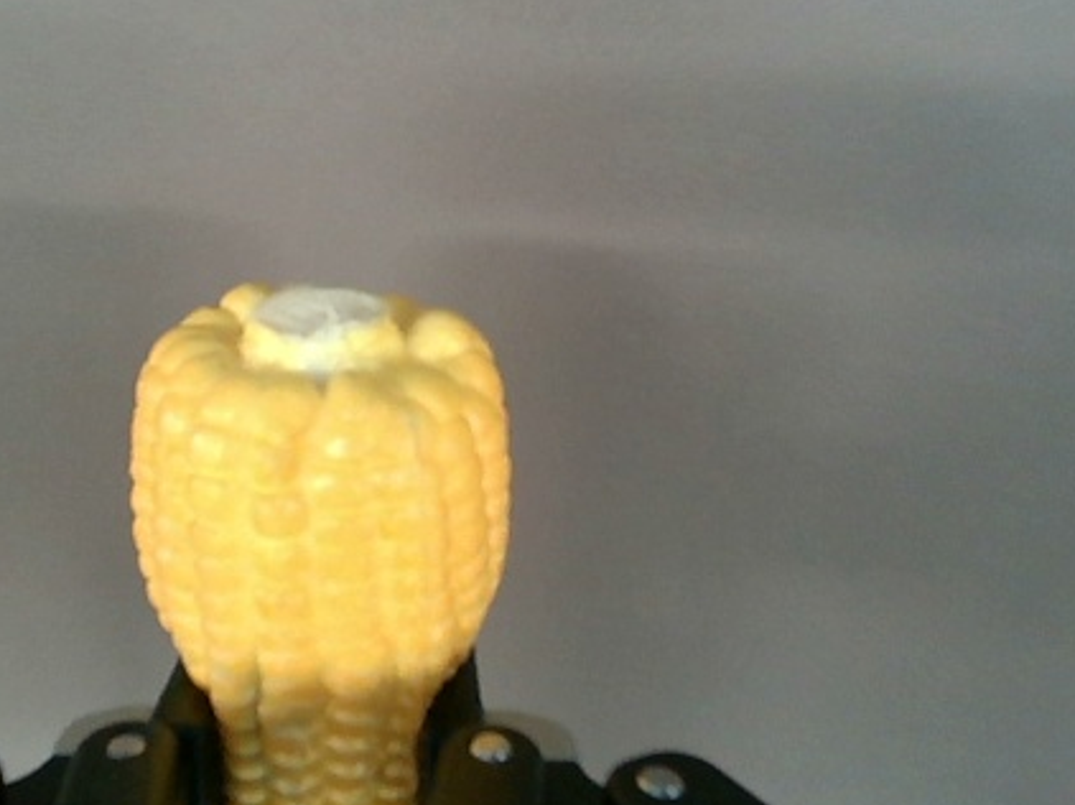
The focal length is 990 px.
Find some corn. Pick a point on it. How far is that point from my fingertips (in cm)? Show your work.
Where the fingertips would meet: at (338, 673), depth ≈ 16.4 cm
Corn: at (322, 457), depth ≈ 10.6 cm
Ahead = object depth - fingertip depth = 10.6 - 16.4 = -5.8 cm
Right of the fingertips ≈ 0.2 cm
Down from the fingertips ≈ -4.4 cm
Straight-line distance = √(ahead² + right² + down²) = √((-5.8)² + 0.2² + (-4.4)²) = 7.3 cm
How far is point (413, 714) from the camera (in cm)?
12.0
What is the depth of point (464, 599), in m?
0.120
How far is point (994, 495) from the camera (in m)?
0.244
